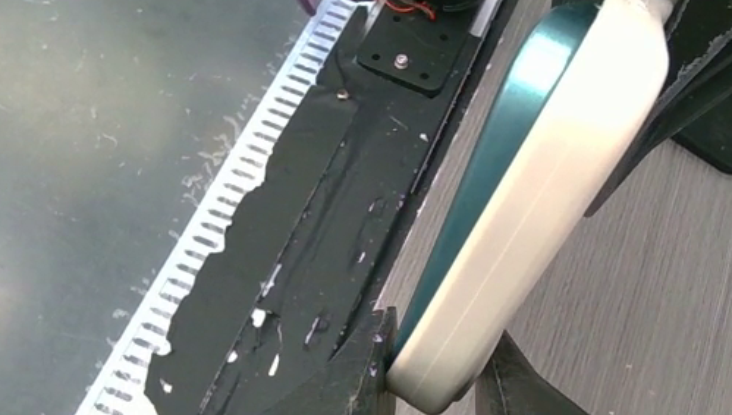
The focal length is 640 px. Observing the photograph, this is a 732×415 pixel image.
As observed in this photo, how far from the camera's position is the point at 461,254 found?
101 millimetres

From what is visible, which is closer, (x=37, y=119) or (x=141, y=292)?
(x=141, y=292)

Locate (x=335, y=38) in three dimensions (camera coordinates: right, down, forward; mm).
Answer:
(-22, -131, 514)

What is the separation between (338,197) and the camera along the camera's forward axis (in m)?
0.459

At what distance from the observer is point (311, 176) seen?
1.522 feet

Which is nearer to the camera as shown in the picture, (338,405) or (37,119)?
(338,405)

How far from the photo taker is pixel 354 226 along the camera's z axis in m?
0.450

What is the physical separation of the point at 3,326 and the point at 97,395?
0.252 ft

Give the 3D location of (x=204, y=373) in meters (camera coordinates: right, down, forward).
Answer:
(-0.100, 0.105, 0.408)

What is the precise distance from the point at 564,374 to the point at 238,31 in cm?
35.4

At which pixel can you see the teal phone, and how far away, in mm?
(502, 128), 104 mm

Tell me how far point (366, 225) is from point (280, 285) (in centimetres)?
7.2

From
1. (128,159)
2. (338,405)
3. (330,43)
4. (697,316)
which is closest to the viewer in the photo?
(338,405)

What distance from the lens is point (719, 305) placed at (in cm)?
42.0

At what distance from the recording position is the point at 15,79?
1.639 feet

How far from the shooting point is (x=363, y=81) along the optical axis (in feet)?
1.633

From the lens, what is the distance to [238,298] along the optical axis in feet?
1.403

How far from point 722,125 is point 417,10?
0.258m
